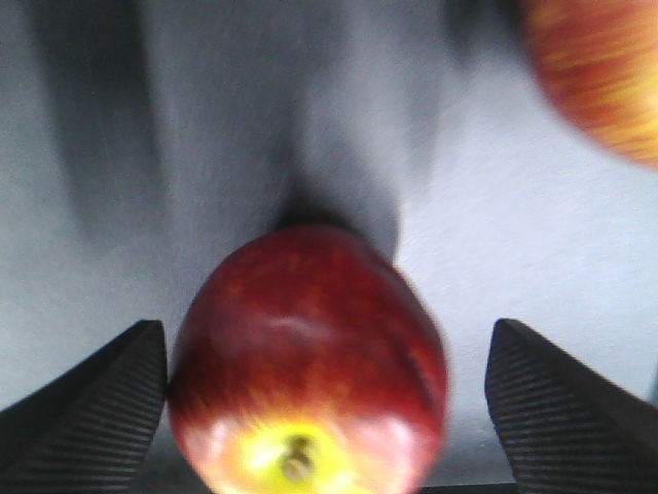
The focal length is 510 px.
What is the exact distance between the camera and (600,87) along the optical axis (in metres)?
0.102

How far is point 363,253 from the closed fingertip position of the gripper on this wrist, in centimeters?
3.0

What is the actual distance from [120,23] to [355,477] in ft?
0.443

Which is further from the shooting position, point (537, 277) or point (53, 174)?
point (537, 277)

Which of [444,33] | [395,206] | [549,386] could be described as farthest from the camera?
[395,206]

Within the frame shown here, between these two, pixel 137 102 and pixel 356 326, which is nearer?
pixel 356 326

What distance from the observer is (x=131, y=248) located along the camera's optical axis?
177 millimetres

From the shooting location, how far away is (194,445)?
114 mm

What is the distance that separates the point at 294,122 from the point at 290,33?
26 mm

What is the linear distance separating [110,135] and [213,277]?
0.213ft

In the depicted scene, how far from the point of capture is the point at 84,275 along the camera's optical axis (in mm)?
180

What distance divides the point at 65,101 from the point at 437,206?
0.403ft

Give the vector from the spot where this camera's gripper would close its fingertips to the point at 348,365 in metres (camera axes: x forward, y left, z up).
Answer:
(-0.013, -0.004, 0.002)

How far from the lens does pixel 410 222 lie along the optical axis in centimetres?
17.9

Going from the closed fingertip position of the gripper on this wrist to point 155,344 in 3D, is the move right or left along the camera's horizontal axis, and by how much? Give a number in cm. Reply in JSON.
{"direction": "left", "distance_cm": 3.8}

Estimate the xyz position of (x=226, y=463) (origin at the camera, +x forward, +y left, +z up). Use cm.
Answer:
(11.3, 2.3, -5.1)

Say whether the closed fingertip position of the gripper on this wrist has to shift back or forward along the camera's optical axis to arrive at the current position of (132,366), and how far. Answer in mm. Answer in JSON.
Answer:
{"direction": "back", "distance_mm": 22}

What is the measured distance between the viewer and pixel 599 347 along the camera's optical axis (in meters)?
0.210

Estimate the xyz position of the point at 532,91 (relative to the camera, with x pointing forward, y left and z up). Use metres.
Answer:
(0.162, -0.063, 0.045)

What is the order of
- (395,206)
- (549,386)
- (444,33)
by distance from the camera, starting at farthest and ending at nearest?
(395,206), (444,33), (549,386)

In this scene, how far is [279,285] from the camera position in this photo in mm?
115

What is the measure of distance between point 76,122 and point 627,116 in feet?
0.485

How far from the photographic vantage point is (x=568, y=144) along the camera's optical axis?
6.70 inches

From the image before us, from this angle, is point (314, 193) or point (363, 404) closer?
point (363, 404)

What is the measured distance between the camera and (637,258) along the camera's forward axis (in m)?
0.192

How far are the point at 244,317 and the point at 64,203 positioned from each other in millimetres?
93

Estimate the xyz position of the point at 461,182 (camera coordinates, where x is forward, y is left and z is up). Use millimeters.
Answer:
(174, -45, 17)
